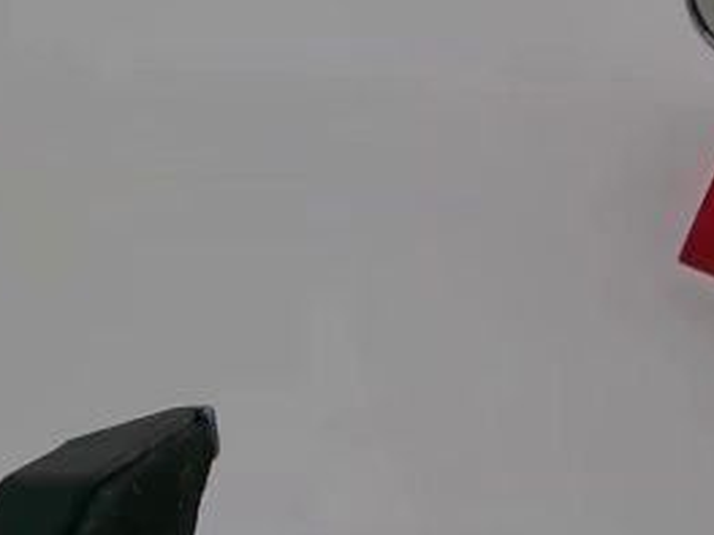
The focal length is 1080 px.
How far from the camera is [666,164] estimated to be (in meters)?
0.260

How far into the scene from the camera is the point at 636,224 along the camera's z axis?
0.251 meters

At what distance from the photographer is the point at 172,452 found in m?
0.091

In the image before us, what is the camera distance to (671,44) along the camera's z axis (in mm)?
280

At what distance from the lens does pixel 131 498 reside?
8.1 centimetres

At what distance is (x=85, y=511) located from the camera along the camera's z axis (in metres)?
0.074

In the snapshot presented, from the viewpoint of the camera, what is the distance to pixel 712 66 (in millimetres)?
276

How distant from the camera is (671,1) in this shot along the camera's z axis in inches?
11.31

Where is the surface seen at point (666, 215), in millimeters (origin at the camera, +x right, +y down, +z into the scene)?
(74, -12, 253)

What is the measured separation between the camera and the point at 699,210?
235mm
